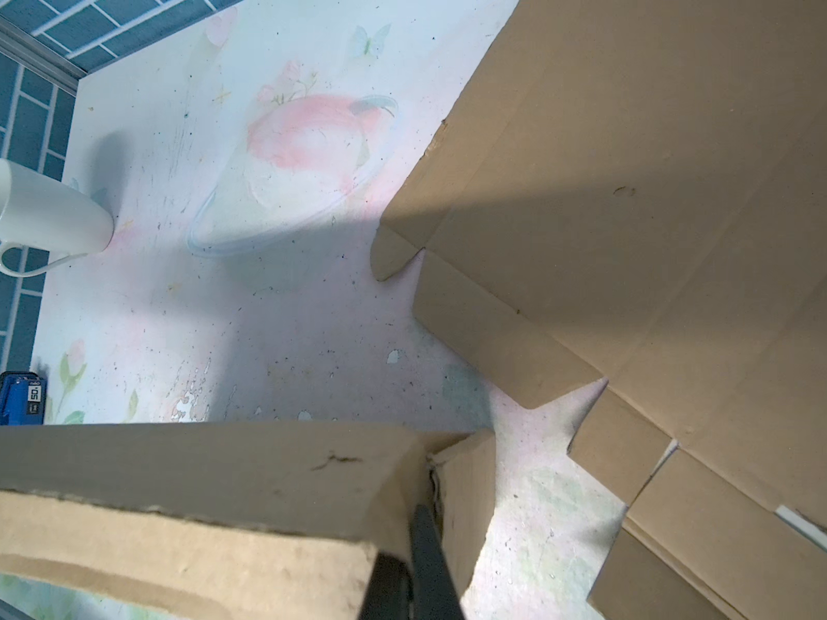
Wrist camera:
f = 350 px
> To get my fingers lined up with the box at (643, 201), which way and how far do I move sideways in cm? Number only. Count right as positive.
16.2
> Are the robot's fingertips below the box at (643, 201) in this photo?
yes
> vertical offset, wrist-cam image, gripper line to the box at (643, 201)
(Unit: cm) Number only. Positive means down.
-5.1
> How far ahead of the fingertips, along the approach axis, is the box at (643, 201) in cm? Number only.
18.0
